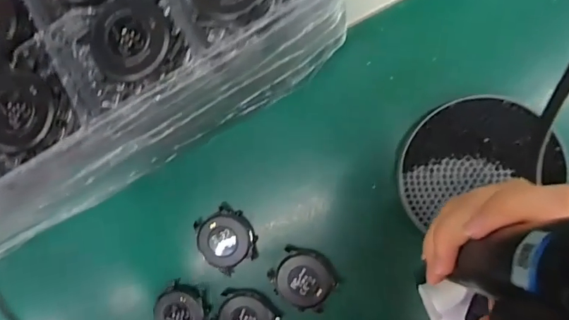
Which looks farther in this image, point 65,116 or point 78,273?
point 78,273

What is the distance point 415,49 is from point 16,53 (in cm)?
33.6

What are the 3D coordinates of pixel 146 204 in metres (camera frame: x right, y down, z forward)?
(-0.184, 0.060, 0.596)

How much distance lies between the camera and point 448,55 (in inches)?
16.79

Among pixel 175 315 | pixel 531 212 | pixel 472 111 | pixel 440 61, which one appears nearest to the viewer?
pixel 531 212

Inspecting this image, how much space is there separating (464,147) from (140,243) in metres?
0.433

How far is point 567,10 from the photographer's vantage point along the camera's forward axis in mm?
347

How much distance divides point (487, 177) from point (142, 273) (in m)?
0.446

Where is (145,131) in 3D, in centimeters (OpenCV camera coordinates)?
(-8.3, -1.6, 27.2)

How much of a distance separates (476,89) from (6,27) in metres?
0.373

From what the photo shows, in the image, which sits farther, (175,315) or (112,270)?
(112,270)

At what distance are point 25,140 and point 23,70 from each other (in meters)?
0.038

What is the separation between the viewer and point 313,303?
0.345 m

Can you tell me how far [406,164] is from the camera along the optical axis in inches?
13.35

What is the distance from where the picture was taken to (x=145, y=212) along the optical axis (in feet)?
1.960

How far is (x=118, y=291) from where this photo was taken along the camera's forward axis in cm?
57.3

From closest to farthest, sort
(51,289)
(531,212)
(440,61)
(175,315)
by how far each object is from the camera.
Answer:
(531,212) → (175,315) → (440,61) → (51,289)

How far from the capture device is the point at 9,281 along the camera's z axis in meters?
0.495

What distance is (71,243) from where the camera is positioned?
1.782 feet

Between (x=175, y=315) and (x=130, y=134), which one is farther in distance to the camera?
(x=175, y=315)

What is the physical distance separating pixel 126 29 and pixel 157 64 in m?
0.024

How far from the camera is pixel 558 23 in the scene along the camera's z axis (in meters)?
0.355

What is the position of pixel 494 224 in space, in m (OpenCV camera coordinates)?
(0.089, 0.028, 0.189)
